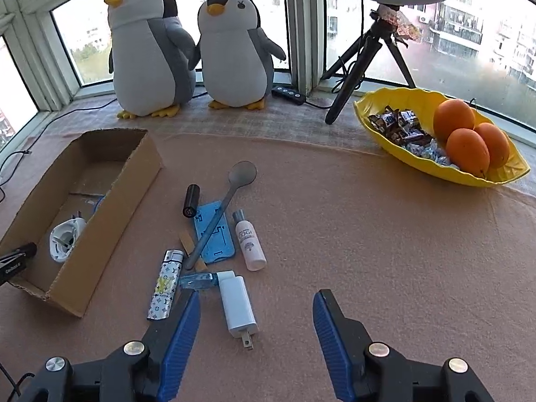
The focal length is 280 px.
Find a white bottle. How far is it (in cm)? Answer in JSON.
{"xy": [249, 242], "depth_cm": 28.1}
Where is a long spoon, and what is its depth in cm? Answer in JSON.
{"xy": [224, 206], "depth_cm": 32.5}
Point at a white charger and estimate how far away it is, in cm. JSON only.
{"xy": [238, 306], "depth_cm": 22.7}
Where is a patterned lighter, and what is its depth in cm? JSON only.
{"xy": [164, 291], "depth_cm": 26.8}
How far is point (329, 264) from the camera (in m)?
0.278
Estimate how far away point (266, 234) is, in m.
0.308
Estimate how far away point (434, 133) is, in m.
0.378
